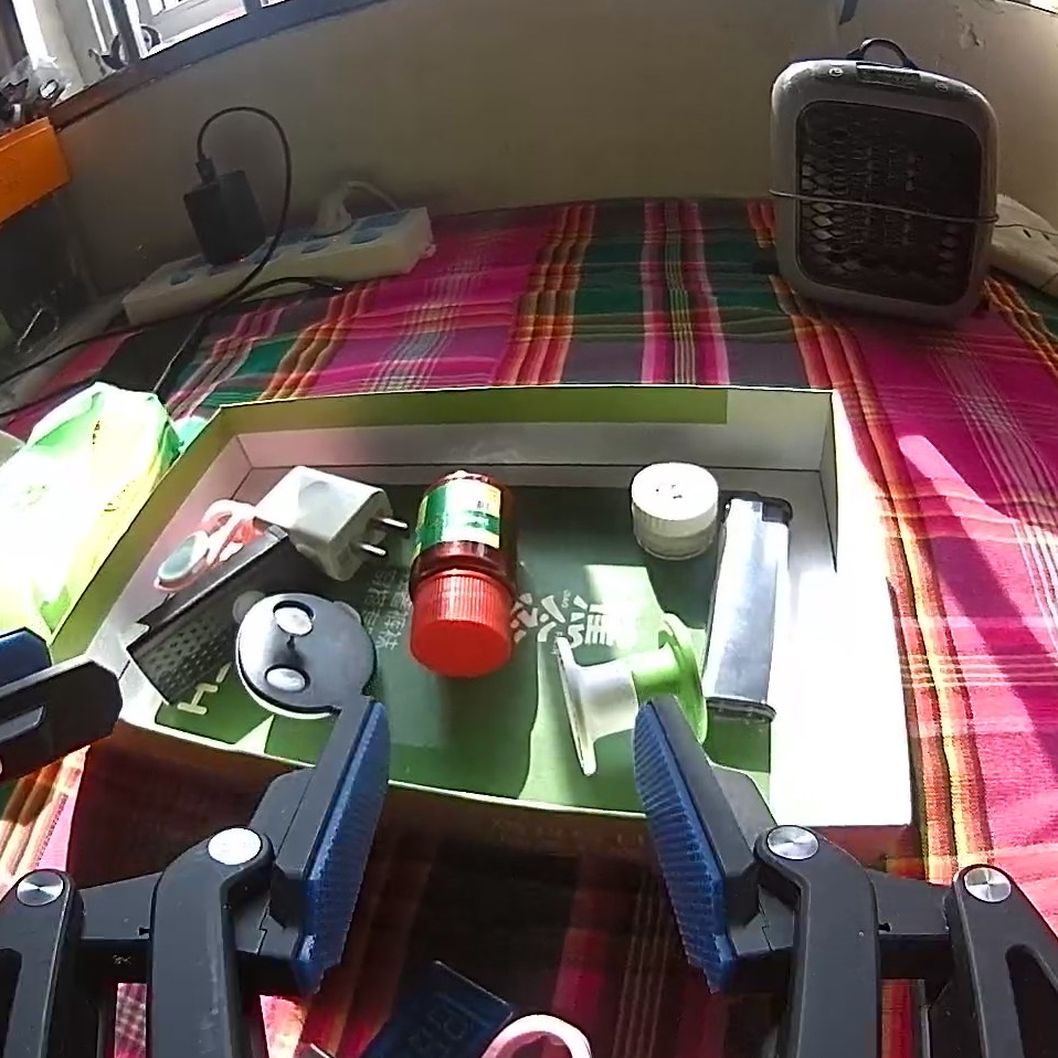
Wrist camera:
To shift a digital zoom from framing the white cap at (673,497) to framing the white plug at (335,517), which horizontal direction must the view pan in the image, right or left?
=> left
Always grabbing the leftmost remaining item in view, which of the white cap at (673,497) or the white plug gets picked second?
=> the white cap
